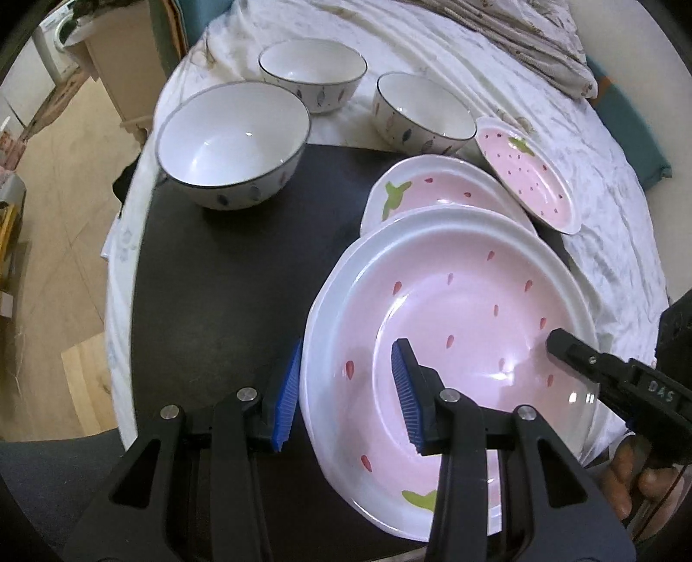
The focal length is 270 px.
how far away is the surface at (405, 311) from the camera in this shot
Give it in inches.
Approximately 5.7 inches.
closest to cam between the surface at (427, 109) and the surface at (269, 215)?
The surface at (269, 215).
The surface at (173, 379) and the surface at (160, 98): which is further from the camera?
The surface at (160, 98).
